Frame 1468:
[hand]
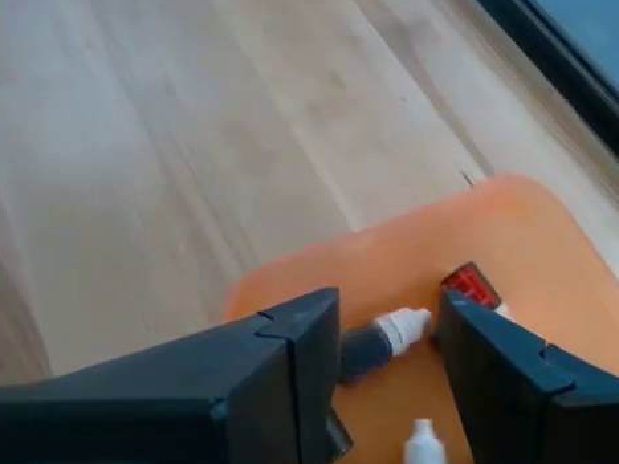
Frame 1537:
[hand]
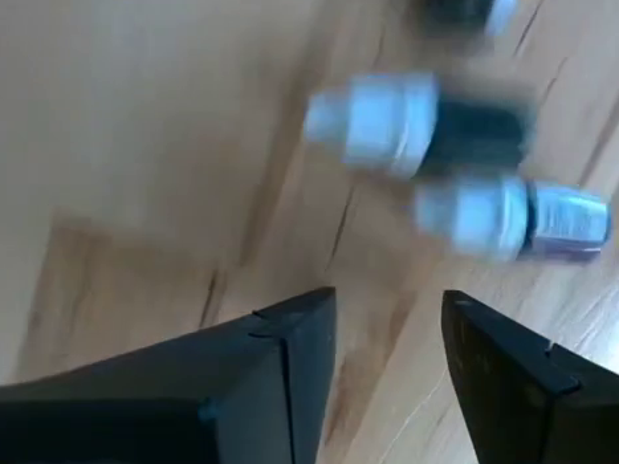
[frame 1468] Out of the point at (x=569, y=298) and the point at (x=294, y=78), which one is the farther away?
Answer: The point at (x=294, y=78).
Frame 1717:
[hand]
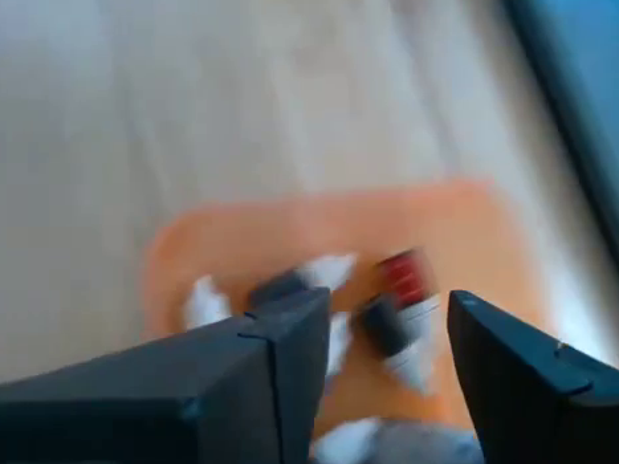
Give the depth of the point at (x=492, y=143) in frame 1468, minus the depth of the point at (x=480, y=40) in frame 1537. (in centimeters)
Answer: 14.6 cm.
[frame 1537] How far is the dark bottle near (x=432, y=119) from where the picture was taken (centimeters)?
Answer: About 8.5 cm.
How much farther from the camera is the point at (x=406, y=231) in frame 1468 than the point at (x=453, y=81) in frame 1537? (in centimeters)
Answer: 11.1 cm.
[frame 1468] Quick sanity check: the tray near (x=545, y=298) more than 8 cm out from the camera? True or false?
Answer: True.
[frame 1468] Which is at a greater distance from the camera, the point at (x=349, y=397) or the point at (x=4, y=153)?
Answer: The point at (x=4, y=153).
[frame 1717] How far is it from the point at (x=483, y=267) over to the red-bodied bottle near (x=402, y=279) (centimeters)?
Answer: About 6.3 cm.
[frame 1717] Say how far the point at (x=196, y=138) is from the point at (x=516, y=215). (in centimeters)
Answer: About 17.8 cm.
